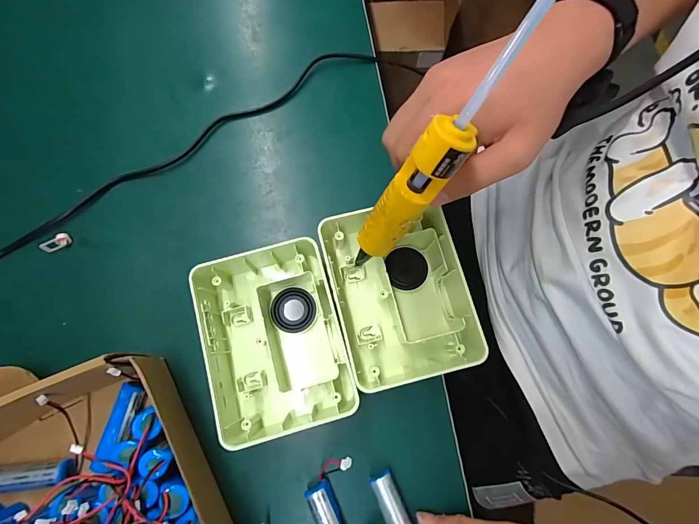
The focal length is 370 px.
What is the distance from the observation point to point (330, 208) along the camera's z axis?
0.351 meters

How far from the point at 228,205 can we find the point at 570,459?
0.428 meters

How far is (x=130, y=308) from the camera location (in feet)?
1.093

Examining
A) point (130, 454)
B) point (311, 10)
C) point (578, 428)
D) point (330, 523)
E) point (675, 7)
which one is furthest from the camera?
point (311, 10)

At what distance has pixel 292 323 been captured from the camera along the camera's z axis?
1.058ft

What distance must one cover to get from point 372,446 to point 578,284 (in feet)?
0.725

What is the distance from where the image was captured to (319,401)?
0.314 m

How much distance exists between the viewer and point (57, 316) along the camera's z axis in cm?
32.9

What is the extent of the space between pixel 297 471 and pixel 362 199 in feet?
0.803

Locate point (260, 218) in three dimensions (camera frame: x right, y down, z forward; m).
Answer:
(-0.085, -0.042, 0.353)

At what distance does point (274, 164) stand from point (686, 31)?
347 millimetres

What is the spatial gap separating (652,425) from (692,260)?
16.3 centimetres

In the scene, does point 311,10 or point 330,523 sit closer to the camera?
point 330,523

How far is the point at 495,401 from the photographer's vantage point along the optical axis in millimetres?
407

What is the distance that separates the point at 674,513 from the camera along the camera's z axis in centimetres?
46.8

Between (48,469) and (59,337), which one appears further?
(59,337)

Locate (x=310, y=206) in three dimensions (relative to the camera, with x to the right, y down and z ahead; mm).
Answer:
(-38, -53, 353)

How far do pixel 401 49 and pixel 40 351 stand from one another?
0.980m

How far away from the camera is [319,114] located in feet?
1.242

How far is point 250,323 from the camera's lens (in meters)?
0.328

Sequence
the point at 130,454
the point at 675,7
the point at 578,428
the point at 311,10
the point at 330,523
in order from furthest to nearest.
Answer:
the point at 311,10 > the point at 578,428 > the point at 675,7 > the point at 330,523 > the point at 130,454

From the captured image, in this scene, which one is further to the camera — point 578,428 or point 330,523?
point 578,428

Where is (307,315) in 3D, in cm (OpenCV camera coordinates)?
(-3.6, 4.7, 32.4)
